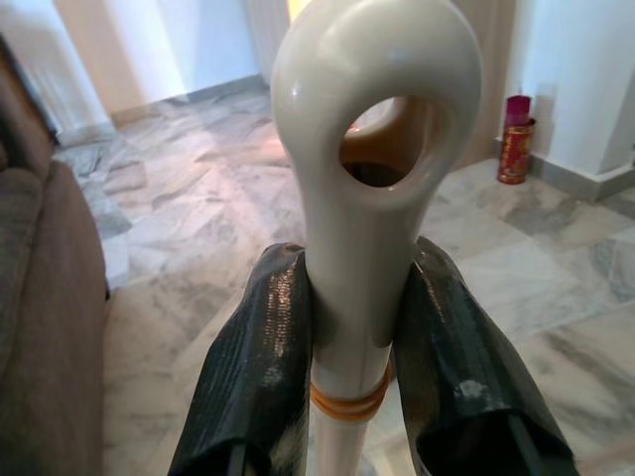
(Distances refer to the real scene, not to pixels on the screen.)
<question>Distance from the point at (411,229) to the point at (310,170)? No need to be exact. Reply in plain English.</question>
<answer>The actual distance between the point at (310,170) and the point at (411,229) is close to 2 centimeters.</answer>
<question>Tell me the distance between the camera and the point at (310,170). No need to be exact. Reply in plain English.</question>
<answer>The distance from the camera to the point at (310,170) is 6 centimeters.</answer>
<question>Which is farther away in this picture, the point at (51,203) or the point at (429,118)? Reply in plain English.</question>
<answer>Between the point at (51,203) and the point at (429,118), the more distant from the lens is the point at (51,203).</answer>
